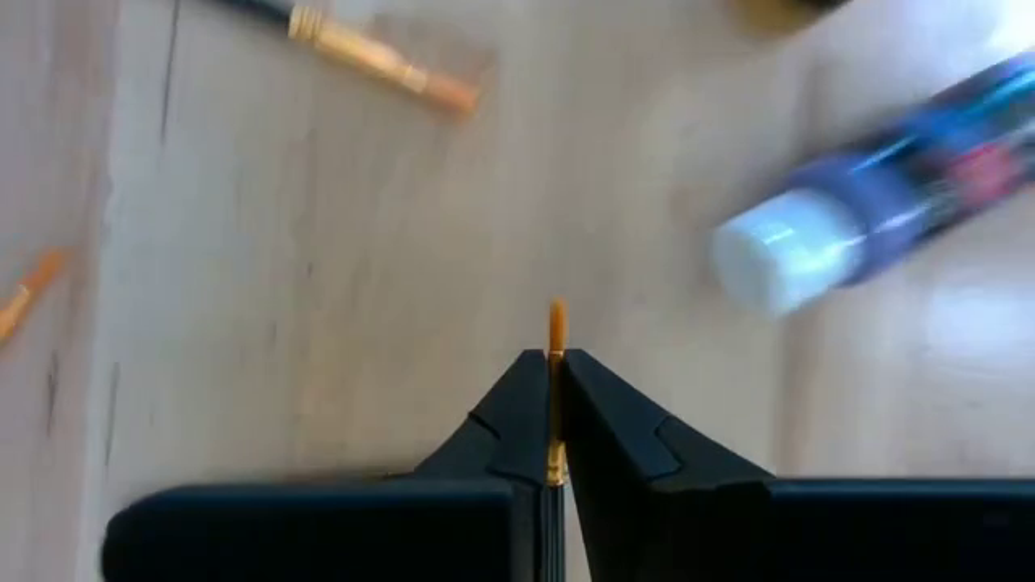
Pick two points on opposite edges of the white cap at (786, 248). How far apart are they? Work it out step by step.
True size ~ 2.6 cm
Opposite edges: (762, 204), (814, 297)
Size in pixels = sqrt((814 - 762)**2 + (297 - 204)**2) = 107 px
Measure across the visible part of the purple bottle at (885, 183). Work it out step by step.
True size ~ 2.9 cm
Opposite edges: (862, 139), (918, 244)
Size in pixels = sqrt((918 - 862)**2 + (244 - 139)**2) = 119 px
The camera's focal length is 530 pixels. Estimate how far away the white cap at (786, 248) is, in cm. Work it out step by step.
Depth = focal length * true size / size in pixels = 530 * 2.6 / 107 = 12.9 cm
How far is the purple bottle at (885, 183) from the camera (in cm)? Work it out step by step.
Depth = focal length * true size / size in pixels = 530 * 2.9 / 119 = 12.9 cm
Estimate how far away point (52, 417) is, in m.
0.119
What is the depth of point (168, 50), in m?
0.123
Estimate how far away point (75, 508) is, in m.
0.121
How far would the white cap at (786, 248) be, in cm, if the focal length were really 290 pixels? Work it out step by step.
Depth = focal length * true size / size in pixels = 290 * 2.6 / 107 = 7.0 cm
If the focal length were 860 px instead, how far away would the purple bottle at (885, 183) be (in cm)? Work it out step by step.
Depth = focal length * true size / size in pixels = 860 * 2.9 / 119 = 21.0 cm
